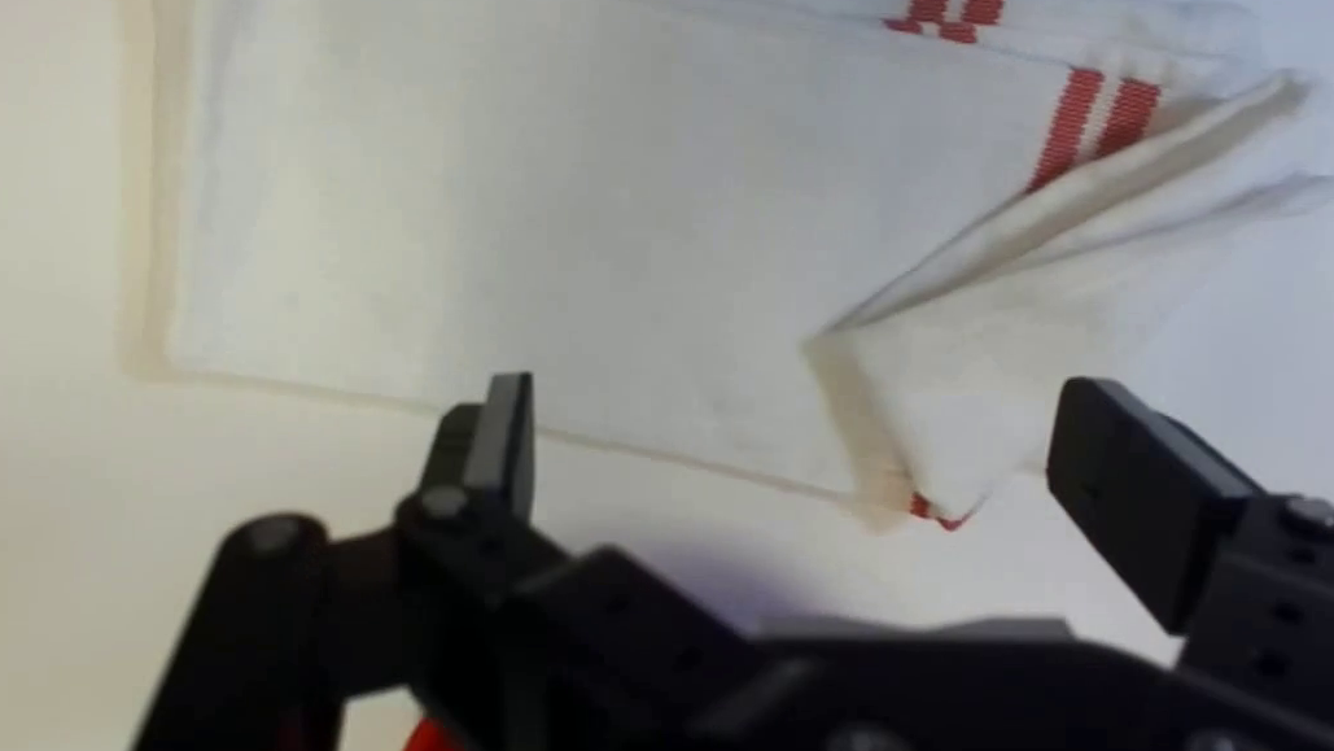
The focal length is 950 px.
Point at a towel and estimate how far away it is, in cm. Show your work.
Pixel: (749, 187)
Edge pixels: (156, 148), (1202, 276)
Span in pixels = sqrt((1202 - 156)^2 + (276 - 148)^2) = 1054 px
Actual span ≈ 32.6 cm
Depth = focal length * actual span / span in pixels = 950 * 32.6 / 1054 = 29.4 cm
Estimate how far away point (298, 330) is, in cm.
32.2
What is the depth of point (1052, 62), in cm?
26.8
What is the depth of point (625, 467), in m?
0.323
